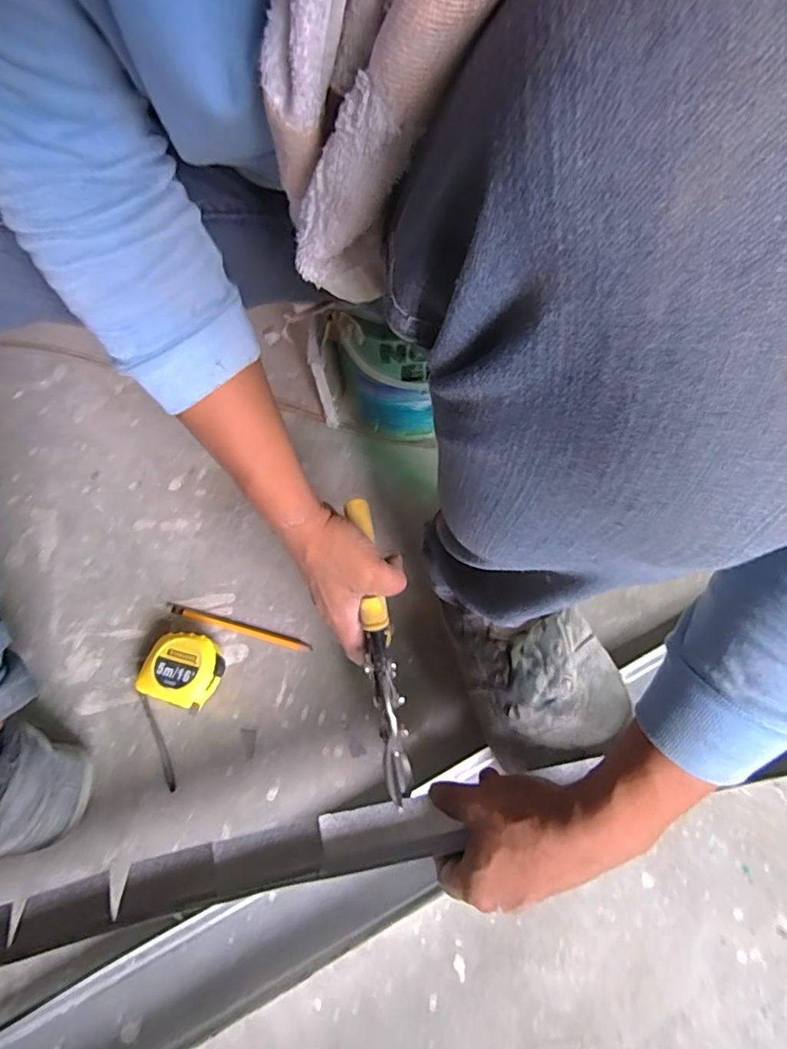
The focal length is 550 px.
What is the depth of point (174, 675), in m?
0.522
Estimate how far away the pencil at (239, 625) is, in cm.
57.4
